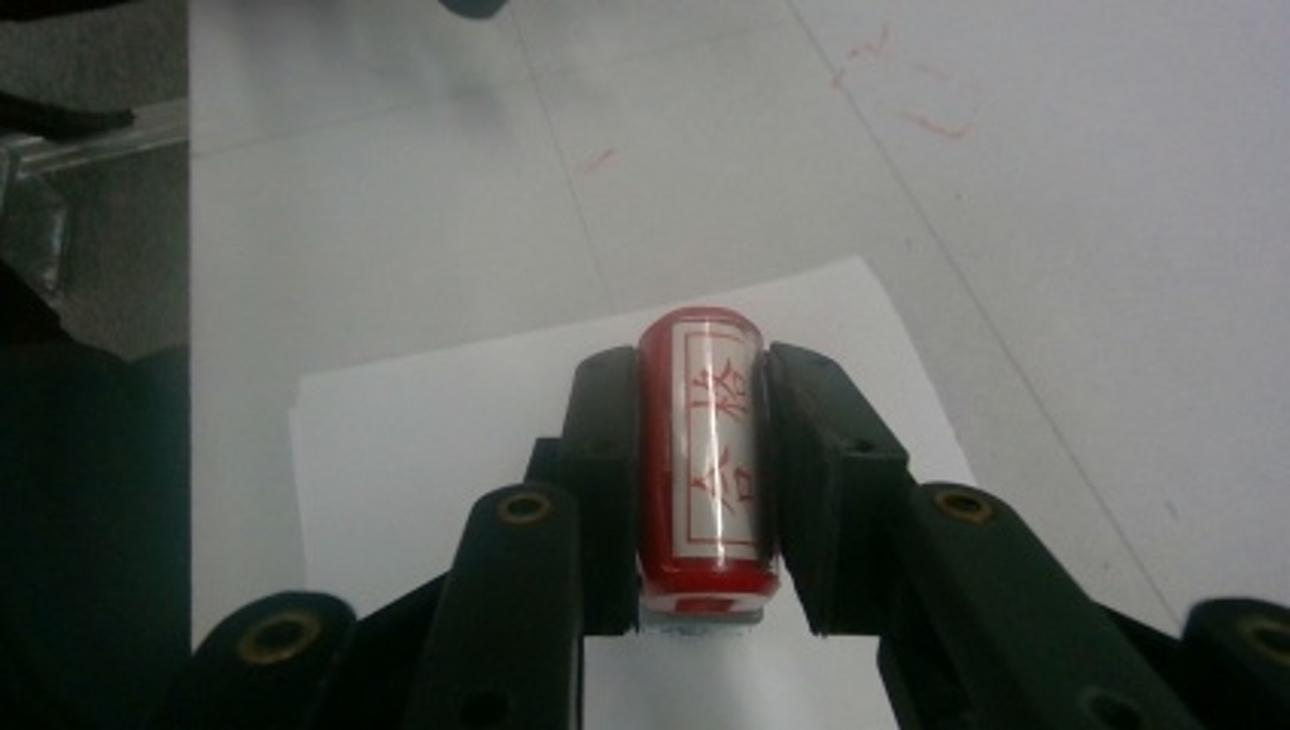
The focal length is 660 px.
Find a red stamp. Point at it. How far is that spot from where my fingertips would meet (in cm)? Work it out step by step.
Where the fingertips would meet: at (696, 402), depth ≈ 11.2 cm
Red stamp: at (707, 457), depth ≈ 9.2 cm
Forward = object depth - fingertip depth = 9.2 - 11.2 = -2.0 cm
Right of the fingertips ≈ 0.0 cm
Down from the fingertips ≈ 0.6 cm
Total distance = √(forward² + right² + down²) = √((-2.0)² + 0.0² + 0.6²) = 2.1 cm
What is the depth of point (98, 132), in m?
1.064
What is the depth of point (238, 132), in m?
0.201
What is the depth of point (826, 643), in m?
0.135
